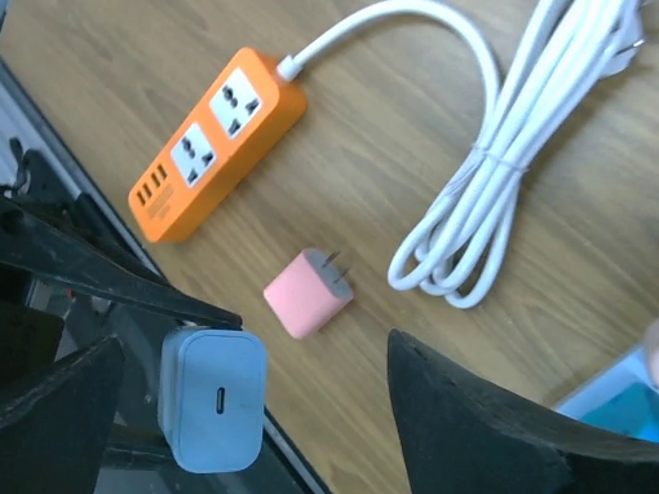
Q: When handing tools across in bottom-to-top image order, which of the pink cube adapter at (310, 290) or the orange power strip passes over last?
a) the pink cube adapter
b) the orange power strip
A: b
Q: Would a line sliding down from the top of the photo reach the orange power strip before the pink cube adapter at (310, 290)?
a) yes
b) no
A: a
